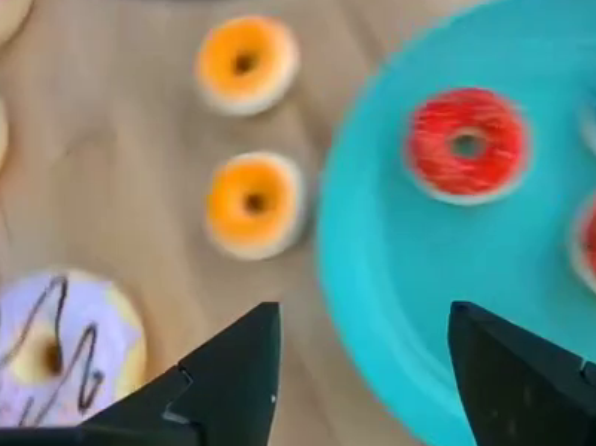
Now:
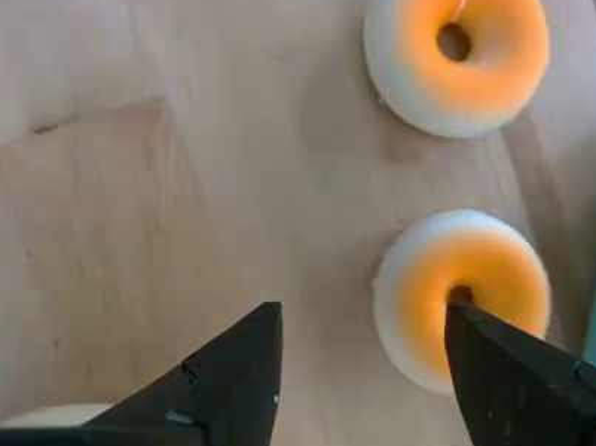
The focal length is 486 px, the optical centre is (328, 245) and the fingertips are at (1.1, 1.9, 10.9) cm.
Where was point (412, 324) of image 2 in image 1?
[217, 217]
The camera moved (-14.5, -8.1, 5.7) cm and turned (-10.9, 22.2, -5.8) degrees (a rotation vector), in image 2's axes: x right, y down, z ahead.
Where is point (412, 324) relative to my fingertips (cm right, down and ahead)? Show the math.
In image 1: (217, 217)
Lens distortion: small
Without the rotation = (217, 217) rotated by (10.9, -22.2, 5.8) degrees = (-12, 81)
Disparity in x = -12 - 412 = -424 px
Pixels from centre = -12 - 328 = -340 px
Depth = (focal length * move right - pixels from centre * move ahead) / disparity = (486 * (-14.5) - (-340) * 5.7) / (-424) = (-7047 - (-1938)) / (-424) = -5109 / (-424) = 12.0 cm
Right of the camera = (x - centre x) * depth / focal length = (412 - 328) * 12.0 / 486 = 2.1 cm
Down from the camera = (y - centre y) * depth / focal length = (324 - 245) * 12.0 / 486 = 2.0 cm
From the fingertips = (right, down, depth) - fingertips = (2.1, 2.0, 12.0) - (1.1, 1.9, 10.9) = (1.0, 0.1, 1.1) cm
Between the fingers? maybe
